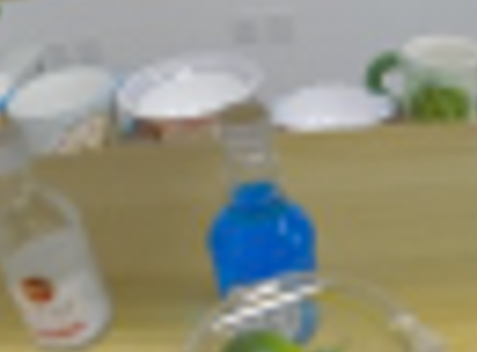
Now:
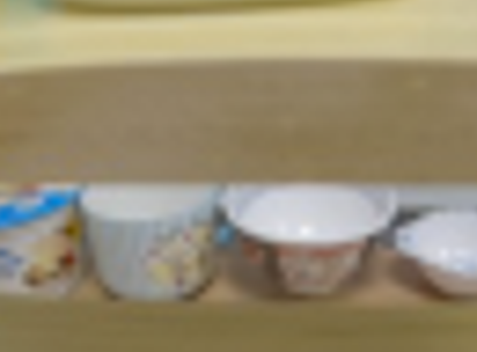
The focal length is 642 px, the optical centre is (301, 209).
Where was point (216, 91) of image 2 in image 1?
out of view
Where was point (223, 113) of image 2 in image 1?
out of view
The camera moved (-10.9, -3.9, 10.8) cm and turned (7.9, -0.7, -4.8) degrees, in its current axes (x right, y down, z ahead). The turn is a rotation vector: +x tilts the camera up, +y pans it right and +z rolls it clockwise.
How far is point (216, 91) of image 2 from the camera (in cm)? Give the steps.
Same point in image 1: out of view, so can't triangulate
Estimated depth ≈ 4.8 cm
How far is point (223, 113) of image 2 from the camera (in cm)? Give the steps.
Same point in image 1: out of view, so can't triangulate
Estimated depth ≈ 4.8 cm
